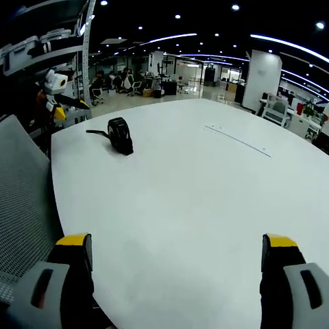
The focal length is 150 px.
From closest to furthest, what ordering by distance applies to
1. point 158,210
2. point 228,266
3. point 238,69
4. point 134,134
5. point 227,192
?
point 228,266, point 158,210, point 227,192, point 134,134, point 238,69

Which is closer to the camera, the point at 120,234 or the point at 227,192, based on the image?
the point at 120,234

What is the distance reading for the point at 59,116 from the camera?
1.047 feet

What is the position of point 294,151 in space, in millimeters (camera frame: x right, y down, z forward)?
(622, -68, 491)

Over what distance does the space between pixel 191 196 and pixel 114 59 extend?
23.916ft

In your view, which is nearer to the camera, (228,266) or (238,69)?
(228,266)

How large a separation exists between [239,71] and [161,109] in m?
6.257

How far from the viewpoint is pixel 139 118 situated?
655mm

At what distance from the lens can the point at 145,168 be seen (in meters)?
0.349

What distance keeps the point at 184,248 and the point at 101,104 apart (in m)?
4.701

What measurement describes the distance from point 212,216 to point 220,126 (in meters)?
0.485

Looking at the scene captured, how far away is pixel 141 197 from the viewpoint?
276mm

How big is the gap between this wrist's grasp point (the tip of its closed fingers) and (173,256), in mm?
92

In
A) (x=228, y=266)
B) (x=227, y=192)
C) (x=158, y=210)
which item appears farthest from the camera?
(x=227, y=192)

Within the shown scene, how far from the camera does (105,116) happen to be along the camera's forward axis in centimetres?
69.6

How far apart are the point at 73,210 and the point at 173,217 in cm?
19.6

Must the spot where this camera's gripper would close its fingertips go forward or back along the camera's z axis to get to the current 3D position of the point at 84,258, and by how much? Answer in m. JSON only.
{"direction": "back", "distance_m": 0.056}

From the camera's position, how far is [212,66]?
17.372 feet

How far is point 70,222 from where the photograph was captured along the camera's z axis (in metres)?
0.214

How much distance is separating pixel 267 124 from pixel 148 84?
462.7 cm

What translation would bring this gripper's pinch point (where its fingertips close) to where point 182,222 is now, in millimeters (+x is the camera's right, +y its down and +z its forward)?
(19, 34, 110)

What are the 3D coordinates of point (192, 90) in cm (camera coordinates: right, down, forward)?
(109.2, -293.5, 517.4)

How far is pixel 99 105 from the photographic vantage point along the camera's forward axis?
385.5cm

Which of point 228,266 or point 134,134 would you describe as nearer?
point 228,266

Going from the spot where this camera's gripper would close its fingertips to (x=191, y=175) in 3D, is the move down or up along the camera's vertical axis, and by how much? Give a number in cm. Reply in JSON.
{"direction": "up", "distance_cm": 4.0}

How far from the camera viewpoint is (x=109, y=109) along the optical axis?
3.348 meters

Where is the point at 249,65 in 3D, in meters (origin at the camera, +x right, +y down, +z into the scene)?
(3.089, -3.740, 3.831)
